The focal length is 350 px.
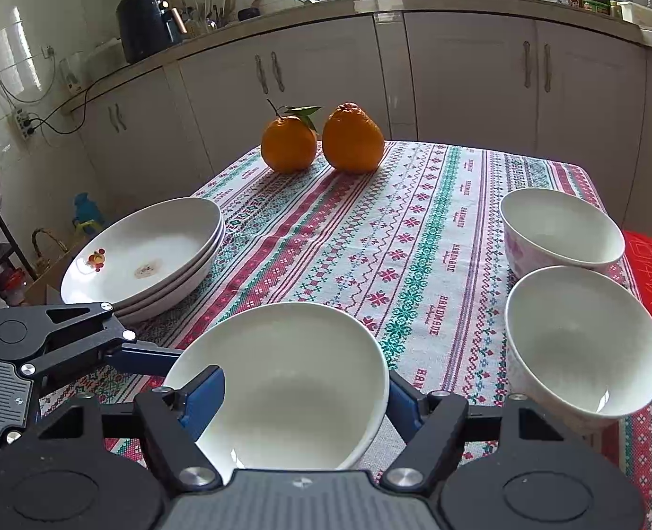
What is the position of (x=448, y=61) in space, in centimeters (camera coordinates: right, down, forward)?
(35.8, -58.6, 84.8)

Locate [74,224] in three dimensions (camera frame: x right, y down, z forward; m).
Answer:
(-1.241, -0.231, 1.421)

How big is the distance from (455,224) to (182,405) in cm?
30.5

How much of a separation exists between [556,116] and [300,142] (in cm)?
84.2

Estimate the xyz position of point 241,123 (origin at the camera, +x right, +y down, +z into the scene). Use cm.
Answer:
(-30.4, -52.8, 120.4)

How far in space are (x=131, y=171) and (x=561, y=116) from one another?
1.822 metres

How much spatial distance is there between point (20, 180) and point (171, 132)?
32.82 inches

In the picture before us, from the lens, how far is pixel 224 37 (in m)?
0.975

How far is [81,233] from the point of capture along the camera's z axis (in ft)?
3.712

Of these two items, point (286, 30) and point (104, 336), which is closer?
point (104, 336)

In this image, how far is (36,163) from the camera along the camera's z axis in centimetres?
125.4

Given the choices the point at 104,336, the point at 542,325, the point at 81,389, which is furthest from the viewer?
the point at 81,389

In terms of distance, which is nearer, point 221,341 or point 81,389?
point 221,341

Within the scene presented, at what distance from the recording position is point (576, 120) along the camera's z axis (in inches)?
30.82

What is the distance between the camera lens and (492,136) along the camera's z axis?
3.081 ft

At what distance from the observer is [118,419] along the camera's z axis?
0.077 meters

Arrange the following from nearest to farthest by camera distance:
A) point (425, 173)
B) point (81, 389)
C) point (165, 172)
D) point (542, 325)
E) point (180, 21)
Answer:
point (542, 325)
point (81, 389)
point (425, 173)
point (180, 21)
point (165, 172)

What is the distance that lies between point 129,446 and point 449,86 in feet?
3.541

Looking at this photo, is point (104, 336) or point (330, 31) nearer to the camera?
point (104, 336)

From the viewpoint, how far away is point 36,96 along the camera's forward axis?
3.833 ft

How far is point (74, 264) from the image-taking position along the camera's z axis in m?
0.310

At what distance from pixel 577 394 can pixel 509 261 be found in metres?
0.118

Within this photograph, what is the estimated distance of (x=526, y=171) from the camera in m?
0.415
